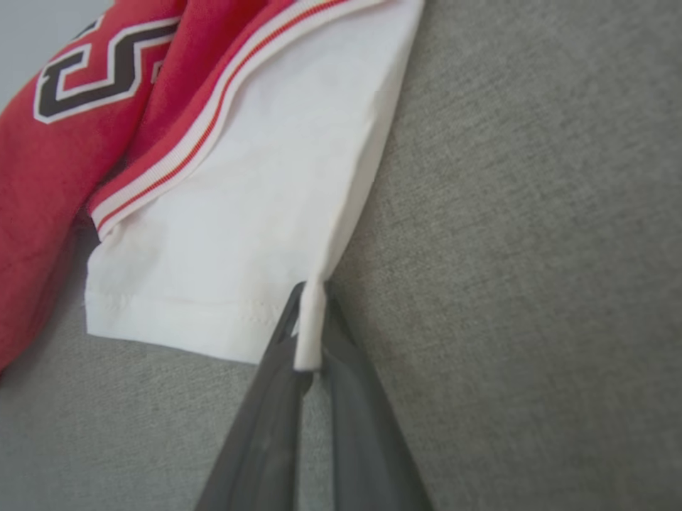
Q: Which of pixel (133, 224) and pixel (550, 450) is the camera farther from?
A: pixel (133, 224)
Q: Which of pixel (61, 79) and pixel (4, 431) is the camera farther from?
A: pixel (4, 431)
Q: Which of pixel (535, 389) and pixel (135, 236) is the camera farther from?
A: pixel (135, 236)
Q: How far away does pixel (489, 29) sit from the point where this was shot?
A: 88 mm
Q: how far between pixel (550, 450) and pixel (61, 79)
A: 187 mm
